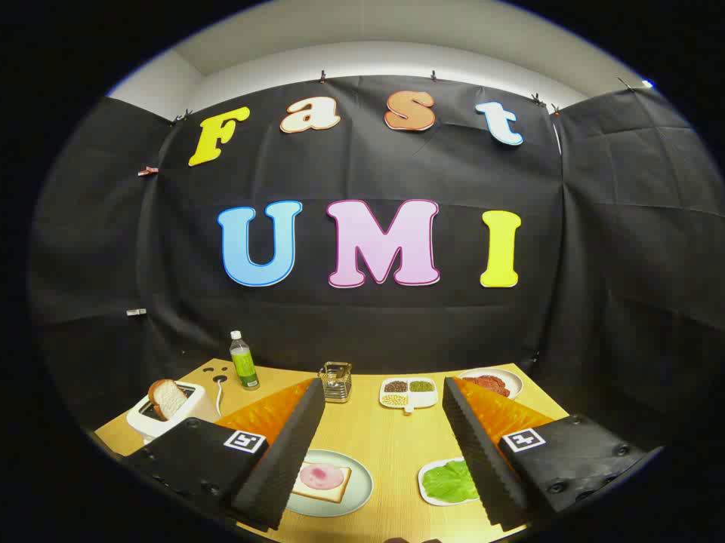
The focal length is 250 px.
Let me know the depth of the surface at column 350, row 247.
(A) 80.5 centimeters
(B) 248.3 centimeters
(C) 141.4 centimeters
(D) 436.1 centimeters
A
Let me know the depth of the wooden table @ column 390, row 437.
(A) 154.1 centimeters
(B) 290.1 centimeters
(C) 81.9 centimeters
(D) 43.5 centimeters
D
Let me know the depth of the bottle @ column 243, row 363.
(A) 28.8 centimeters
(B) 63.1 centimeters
B
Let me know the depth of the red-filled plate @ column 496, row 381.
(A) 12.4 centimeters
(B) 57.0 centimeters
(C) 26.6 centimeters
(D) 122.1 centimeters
B
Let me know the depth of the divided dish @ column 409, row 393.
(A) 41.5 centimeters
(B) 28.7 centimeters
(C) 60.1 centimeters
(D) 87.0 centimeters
C
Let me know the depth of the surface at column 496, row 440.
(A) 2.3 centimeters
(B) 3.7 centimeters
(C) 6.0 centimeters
C
